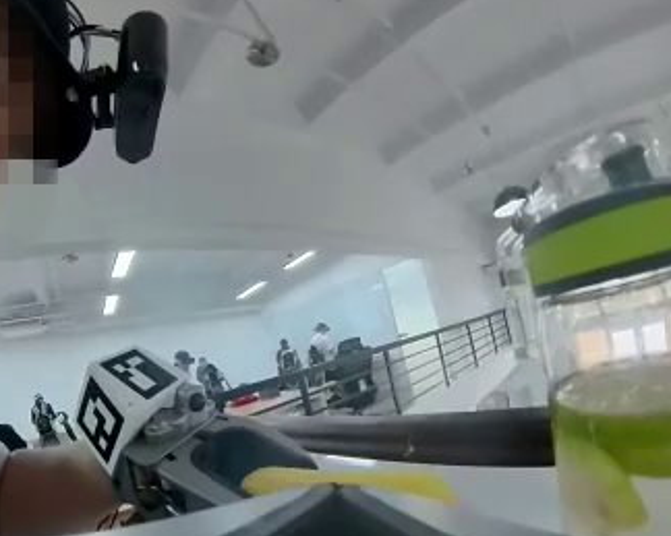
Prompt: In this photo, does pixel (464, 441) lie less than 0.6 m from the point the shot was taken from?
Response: yes

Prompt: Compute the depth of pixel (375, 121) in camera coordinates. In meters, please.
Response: 3.86

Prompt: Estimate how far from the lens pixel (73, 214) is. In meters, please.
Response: 1.72

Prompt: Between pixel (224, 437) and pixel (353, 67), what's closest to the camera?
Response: pixel (224, 437)

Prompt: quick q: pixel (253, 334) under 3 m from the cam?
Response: no

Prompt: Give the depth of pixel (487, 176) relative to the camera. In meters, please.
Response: 5.13

